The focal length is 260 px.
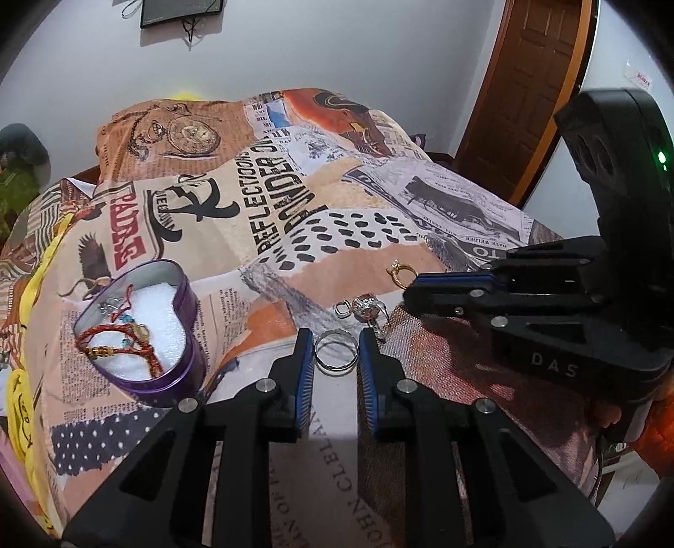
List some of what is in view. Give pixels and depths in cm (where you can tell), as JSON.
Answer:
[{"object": "orange sleeve", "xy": [657, 429]}, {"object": "open heart-shaped purple tin", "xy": [192, 337], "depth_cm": 13.4}, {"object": "bedspread", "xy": [252, 202], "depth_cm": 25.7}, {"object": "brown wooden door", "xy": [526, 84]}, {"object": "big clear stone", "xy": [365, 306]}, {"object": "plain silver ring", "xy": [335, 358]}]

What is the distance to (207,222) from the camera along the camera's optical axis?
0.738 feet

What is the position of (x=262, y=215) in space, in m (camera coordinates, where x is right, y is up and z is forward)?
(-0.076, 0.057, 0.249)

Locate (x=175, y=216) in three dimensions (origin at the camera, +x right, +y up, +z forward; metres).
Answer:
(-0.164, 0.056, 0.221)

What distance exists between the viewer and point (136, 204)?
0.227m

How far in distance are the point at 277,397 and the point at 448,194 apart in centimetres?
33.8

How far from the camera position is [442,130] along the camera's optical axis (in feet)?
5.881

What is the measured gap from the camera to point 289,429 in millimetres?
66

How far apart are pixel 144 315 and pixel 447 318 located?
20.2 cm

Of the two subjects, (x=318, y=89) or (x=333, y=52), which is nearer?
(x=318, y=89)

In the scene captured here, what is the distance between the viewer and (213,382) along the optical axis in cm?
12.0

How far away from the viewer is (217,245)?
215 millimetres

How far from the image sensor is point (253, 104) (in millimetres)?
634

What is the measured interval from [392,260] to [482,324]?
97 mm

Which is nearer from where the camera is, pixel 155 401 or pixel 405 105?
pixel 155 401

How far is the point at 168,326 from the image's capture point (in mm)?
132

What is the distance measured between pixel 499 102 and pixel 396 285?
2.101 metres

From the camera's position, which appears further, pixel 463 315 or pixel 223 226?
pixel 223 226
